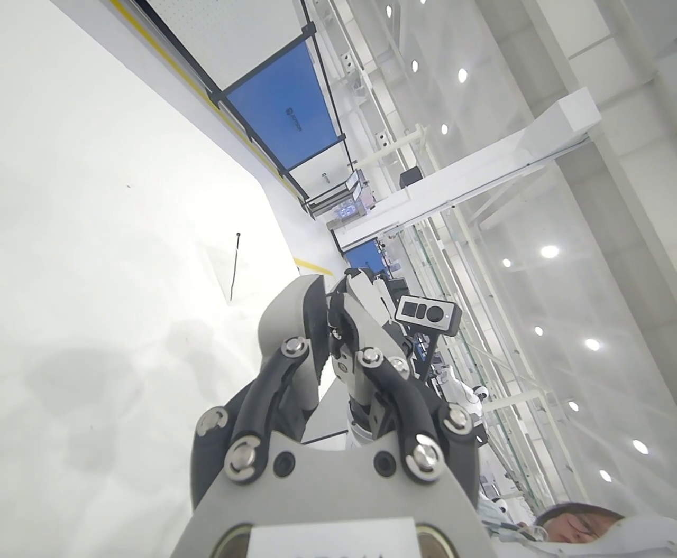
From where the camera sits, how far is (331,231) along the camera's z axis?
4.38m

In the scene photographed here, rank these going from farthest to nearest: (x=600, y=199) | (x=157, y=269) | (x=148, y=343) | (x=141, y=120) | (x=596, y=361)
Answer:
(x=596, y=361)
(x=600, y=199)
(x=141, y=120)
(x=157, y=269)
(x=148, y=343)

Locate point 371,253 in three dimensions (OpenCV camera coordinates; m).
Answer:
(0.670, -0.708, 4.241)

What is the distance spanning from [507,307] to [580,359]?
4.217 ft

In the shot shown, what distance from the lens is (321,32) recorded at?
3.78 metres

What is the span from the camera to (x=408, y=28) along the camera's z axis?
3542mm

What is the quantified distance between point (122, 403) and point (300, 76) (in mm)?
2652

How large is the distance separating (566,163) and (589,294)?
1.49 metres

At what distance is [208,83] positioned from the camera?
1.80 meters

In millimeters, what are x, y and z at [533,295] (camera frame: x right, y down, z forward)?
(2981, 22, 3549)

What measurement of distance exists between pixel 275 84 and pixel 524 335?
492.4 centimetres

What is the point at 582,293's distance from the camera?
279.3 cm

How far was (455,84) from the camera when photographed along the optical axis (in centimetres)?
320.3

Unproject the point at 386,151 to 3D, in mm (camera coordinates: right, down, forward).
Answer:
(944, -2496, 4202)

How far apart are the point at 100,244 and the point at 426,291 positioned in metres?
5.22

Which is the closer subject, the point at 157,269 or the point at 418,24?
the point at 157,269

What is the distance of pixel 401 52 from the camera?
12.930 feet

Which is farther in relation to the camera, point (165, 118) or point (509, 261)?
point (509, 261)

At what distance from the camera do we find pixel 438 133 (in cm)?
395.8

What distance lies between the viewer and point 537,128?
7.242 feet

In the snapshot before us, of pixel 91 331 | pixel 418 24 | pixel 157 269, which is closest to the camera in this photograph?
pixel 91 331

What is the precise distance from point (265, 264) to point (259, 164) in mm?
2469

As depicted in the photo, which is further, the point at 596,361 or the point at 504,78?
the point at 596,361
